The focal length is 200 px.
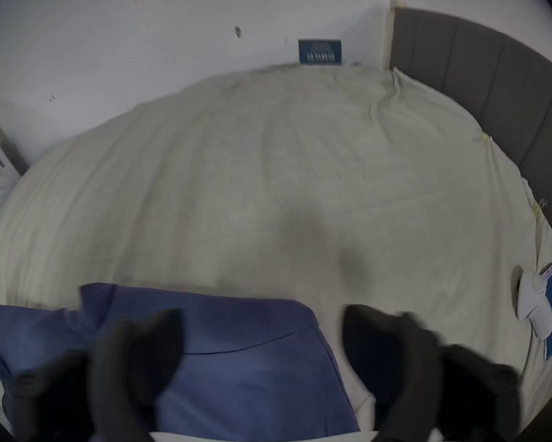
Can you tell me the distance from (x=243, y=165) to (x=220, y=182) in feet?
0.139

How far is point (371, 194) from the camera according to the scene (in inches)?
8.94

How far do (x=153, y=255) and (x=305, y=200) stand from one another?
0.187m

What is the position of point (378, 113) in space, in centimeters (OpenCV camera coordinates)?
(20.6, -21.1, 33.3)

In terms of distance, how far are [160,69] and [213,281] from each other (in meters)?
0.857

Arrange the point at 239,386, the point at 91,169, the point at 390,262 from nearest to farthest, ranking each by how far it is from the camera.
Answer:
the point at 239,386
the point at 390,262
the point at 91,169

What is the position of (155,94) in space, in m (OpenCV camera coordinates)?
(-0.502, -0.533, 0.639)

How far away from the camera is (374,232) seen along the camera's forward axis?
7.85 inches

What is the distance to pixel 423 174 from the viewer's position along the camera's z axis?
23.6cm

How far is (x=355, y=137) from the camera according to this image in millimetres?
292

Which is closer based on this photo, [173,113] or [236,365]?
[236,365]

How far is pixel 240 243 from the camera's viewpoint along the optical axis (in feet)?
0.675

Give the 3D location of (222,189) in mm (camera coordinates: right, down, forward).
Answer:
(-68, -40, 251)

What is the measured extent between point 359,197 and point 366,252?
0.070 metres

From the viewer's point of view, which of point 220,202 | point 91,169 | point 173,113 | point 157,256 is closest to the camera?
point 157,256

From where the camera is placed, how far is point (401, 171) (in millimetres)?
243

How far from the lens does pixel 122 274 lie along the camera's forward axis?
19.0cm

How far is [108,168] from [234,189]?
0.326 m

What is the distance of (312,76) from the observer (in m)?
0.495

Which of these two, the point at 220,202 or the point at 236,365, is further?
the point at 220,202

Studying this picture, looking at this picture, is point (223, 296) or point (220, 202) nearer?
point (223, 296)

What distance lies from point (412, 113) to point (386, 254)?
1.147 ft

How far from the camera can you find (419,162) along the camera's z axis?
0.250m
